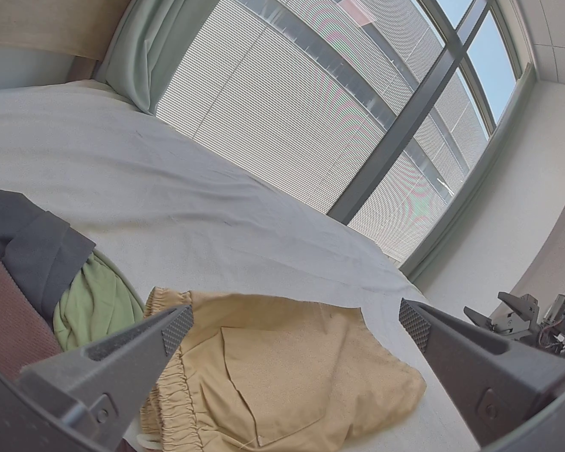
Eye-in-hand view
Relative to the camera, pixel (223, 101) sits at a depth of 37.5 inches.
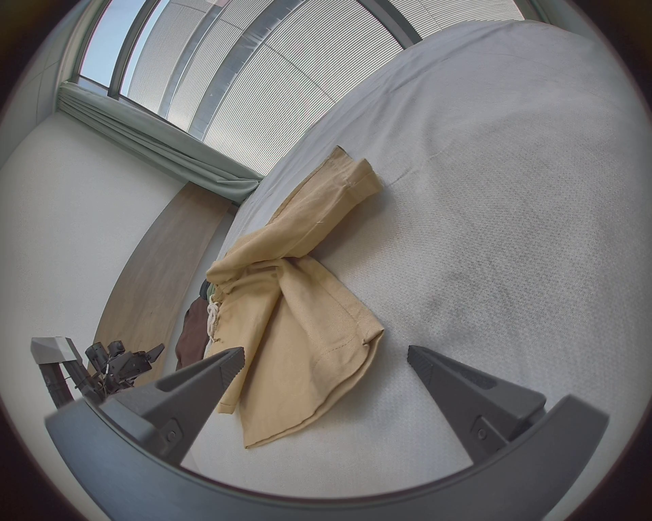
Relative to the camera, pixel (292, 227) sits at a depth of 5.6 inches.
